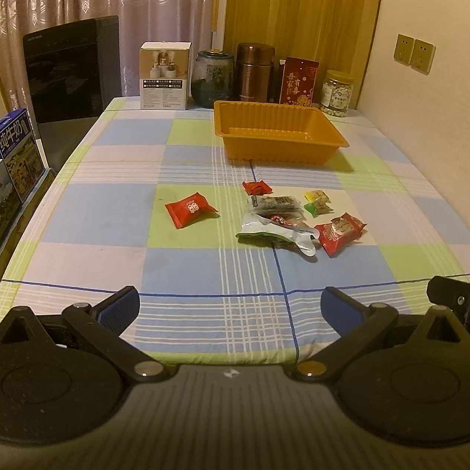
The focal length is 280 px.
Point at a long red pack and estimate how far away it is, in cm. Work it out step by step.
Pixel: (341, 229)
Edge pixels: (332, 218), (349, 243)
Size in the image = sqrt((349 - 332)^2 + (243 - 218)^2) = 30 px
Real size: about 4.4 cm
Distance from the camera = focal length * real size / size in the image = 280 * 4.4 / 30 = 41.1 cm
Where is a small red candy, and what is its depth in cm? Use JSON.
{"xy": [257, 188], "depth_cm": 46.2}
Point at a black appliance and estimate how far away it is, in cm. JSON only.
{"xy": [70, 85], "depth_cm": 79.0}
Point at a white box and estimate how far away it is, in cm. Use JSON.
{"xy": [163, 75], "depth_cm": 65.5}
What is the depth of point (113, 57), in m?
0.864
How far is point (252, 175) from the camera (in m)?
0.519
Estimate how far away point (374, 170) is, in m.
0.575
